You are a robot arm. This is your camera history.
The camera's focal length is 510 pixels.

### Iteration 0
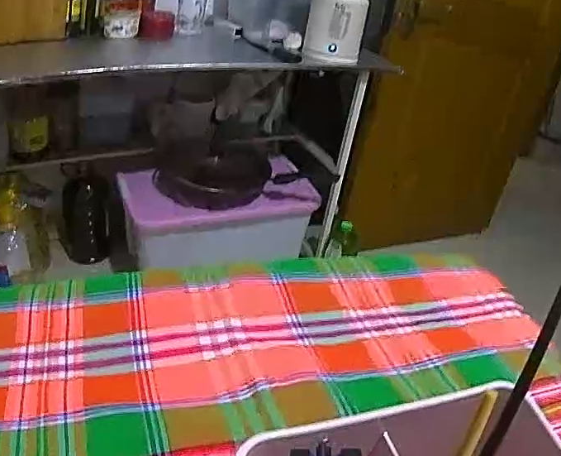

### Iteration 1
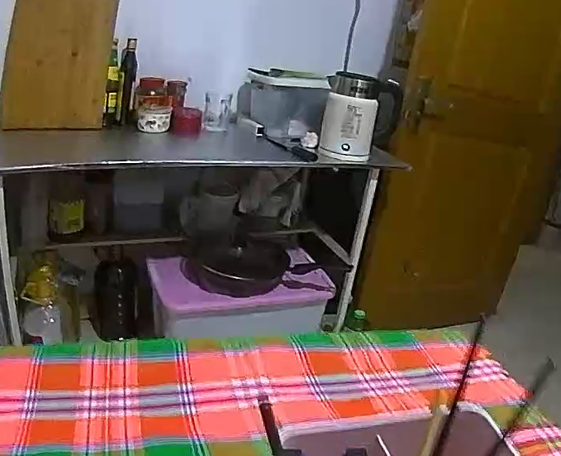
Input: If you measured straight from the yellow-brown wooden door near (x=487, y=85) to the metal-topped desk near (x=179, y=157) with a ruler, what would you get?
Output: About 1.1 meters
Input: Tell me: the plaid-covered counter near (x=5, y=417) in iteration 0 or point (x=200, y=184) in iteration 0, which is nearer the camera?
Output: The plaid-covered counter near (x=5, y=417) in iteration 0
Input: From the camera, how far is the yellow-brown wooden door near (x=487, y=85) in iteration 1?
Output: About 1.6 meters
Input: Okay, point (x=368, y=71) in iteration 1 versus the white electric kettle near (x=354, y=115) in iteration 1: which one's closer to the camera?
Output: The white electric kettle near (x=354, y=115) in iteration 1
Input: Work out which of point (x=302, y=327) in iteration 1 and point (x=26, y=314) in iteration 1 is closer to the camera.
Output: Point (x=26, y=314) in iteration 1
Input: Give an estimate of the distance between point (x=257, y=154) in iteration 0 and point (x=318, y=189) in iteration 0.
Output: About 0.2 meters
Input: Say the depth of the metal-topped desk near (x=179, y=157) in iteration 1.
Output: About 1.2 meters
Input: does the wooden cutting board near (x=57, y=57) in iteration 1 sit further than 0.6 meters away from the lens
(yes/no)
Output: Yes
